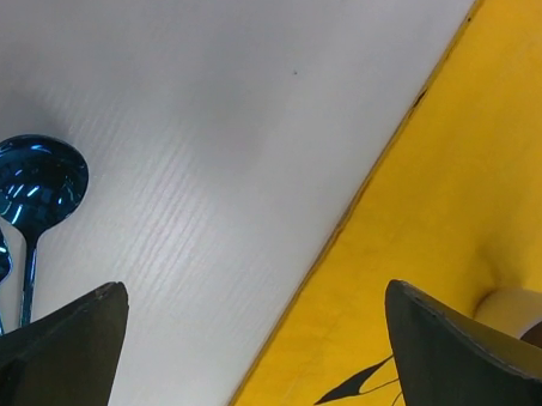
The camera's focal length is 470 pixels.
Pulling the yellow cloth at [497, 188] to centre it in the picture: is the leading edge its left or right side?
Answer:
left
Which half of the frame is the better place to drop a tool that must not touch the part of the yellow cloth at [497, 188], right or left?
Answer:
left
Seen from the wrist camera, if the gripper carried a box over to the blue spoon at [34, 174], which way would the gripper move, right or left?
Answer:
left
